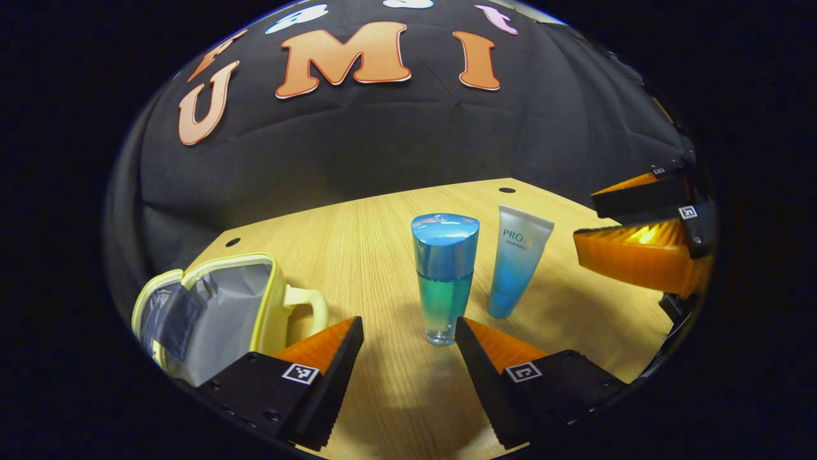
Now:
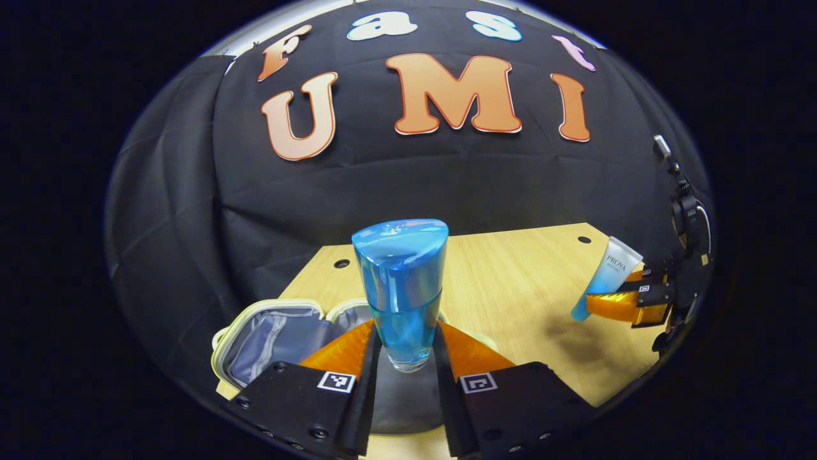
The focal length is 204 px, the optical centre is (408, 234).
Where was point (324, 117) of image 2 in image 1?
[219, 98]
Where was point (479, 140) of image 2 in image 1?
[363, 93]
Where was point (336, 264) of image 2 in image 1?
[227, 244]
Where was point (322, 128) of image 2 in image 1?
[215, 108]
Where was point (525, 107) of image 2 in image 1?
[418, 60]
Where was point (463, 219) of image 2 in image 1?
[357, 178]
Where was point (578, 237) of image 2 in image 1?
[499, 189]
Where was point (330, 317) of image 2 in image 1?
[184, 284]
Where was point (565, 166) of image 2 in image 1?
[472, 113]
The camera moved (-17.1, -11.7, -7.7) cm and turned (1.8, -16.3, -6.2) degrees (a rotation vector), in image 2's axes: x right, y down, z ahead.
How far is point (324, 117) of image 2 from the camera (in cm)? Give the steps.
Same point in image 1: (219, 98)
Lens distortion: too large to triangulate
Depth ≈ 49.5 cm
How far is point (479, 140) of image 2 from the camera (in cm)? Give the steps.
Same point in image 1: (363, 93)
Lens distortion: too large to triangulate
Depth ≈ 53.8 cm
